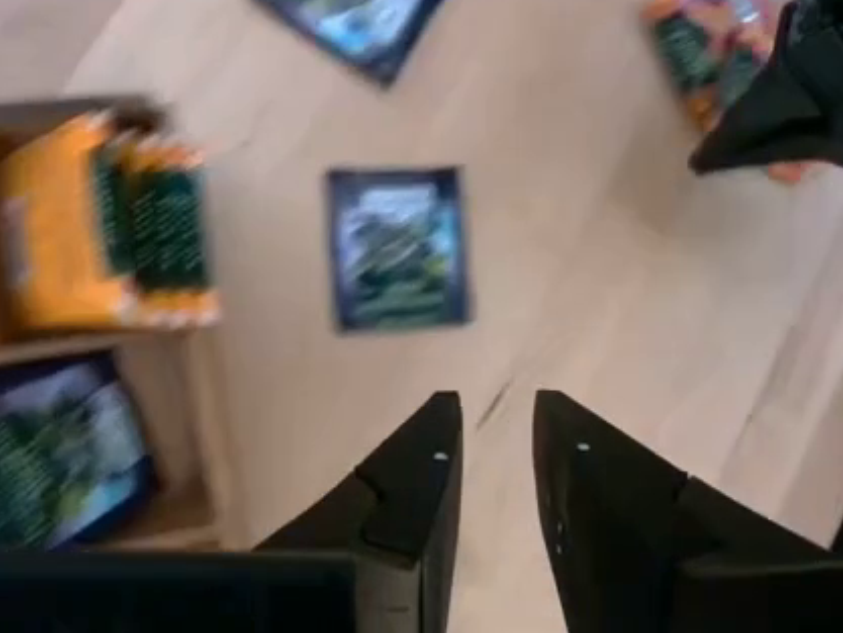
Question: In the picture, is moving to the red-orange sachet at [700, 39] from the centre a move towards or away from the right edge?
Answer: towards

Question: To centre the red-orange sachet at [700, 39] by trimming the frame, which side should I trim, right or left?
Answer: left

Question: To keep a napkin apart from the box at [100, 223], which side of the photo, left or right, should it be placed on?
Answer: right

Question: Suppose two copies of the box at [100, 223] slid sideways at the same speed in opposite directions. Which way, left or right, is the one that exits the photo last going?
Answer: right

